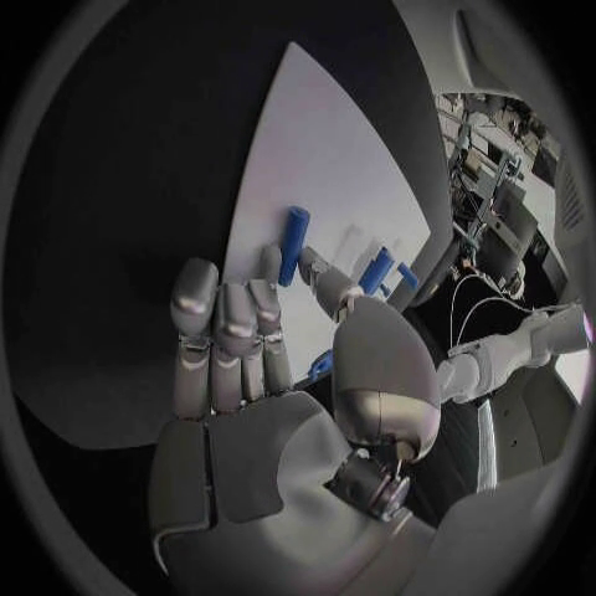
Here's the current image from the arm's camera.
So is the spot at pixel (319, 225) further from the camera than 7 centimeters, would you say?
yes
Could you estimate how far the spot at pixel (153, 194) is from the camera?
6.4 centimeters
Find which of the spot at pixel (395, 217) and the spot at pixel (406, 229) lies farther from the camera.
the spot at pixel (406, 229)
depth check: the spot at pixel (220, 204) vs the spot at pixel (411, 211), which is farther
the spot at pixel (411, 211)
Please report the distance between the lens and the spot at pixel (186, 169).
6.7 centimeters
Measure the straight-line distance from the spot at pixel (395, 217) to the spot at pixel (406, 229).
5.4 centimeters
